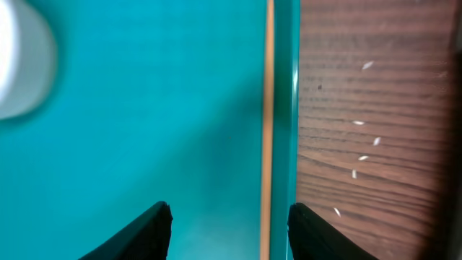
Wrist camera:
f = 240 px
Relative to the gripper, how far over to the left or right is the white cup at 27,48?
My estimate is 13.7 cm to the left.

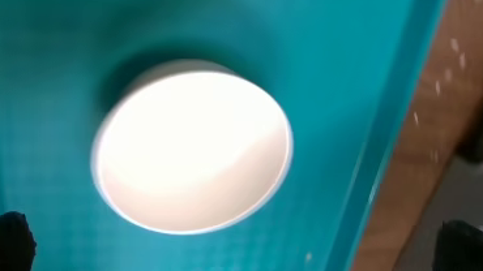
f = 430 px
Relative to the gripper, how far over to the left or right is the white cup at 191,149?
My estimate is 2.7 cm to the left.

